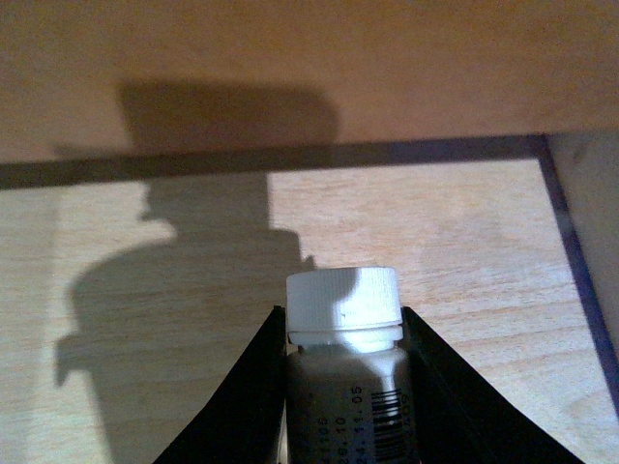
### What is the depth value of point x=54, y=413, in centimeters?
17.1 cm.

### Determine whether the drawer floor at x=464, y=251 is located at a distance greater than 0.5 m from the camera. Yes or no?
No.

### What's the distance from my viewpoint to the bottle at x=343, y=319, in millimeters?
81 mm.

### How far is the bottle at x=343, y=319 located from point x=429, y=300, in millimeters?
128 mm.

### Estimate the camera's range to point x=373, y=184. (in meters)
0.216 m.

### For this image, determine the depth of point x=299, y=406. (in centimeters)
8.0 cm.

